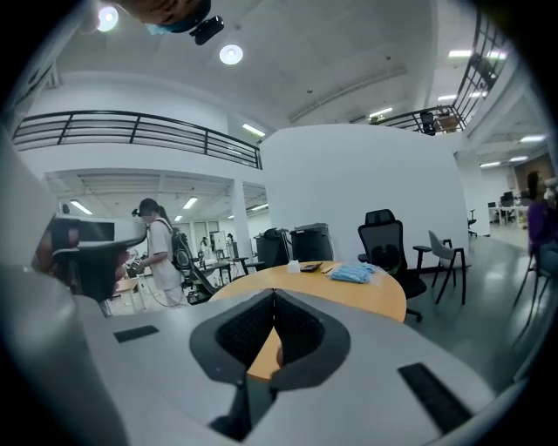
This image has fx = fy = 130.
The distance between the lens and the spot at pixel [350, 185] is 209 centimetres.
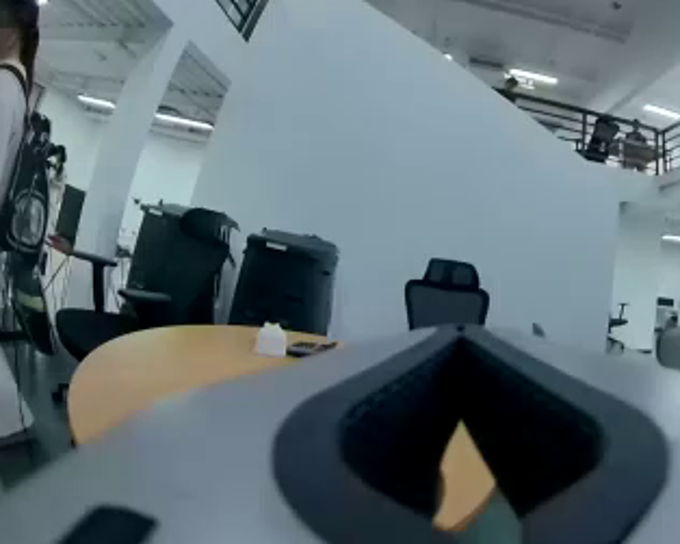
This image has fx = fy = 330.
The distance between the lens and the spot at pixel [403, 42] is 251 centimetres.
